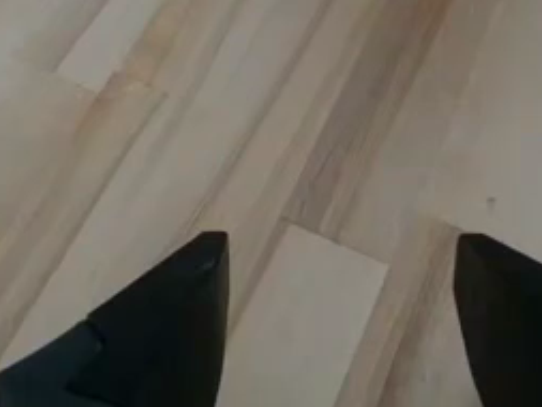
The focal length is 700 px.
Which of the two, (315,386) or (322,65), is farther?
(322,65)

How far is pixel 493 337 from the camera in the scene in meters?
0.092

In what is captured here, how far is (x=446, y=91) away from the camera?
293 millimetres

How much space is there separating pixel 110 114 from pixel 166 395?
9.09 inches

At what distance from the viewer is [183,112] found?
28.9 cm

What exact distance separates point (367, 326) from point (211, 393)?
0.167m

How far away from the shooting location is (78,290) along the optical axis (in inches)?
10.23

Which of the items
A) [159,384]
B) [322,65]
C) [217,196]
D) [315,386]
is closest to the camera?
[159,384]

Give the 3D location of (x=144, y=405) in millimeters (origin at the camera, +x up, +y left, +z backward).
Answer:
(-18, 11, -64)

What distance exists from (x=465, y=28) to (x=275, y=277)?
143mm

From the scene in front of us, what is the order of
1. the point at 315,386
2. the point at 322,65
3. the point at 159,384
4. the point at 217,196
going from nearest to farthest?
1. the point at 159,384
2. the point at 315,386
3. the point at 217,196
4. the point at 322,65

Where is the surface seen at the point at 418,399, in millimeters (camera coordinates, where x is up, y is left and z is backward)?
(-68, -51, -245)

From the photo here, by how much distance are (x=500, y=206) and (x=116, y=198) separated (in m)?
0.151

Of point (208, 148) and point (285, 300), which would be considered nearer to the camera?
point (285, 300)

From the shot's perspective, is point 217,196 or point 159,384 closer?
point 159,384

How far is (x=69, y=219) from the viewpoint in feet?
0.888

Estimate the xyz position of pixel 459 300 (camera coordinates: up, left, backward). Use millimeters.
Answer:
(-15, -29, -107)

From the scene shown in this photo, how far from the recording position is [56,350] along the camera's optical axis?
0.069 m

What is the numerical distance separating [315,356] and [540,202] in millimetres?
108

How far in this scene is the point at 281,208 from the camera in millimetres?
272

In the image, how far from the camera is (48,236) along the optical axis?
26.8 cm

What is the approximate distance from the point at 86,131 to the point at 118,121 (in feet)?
0.045

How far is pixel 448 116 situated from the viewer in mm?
288
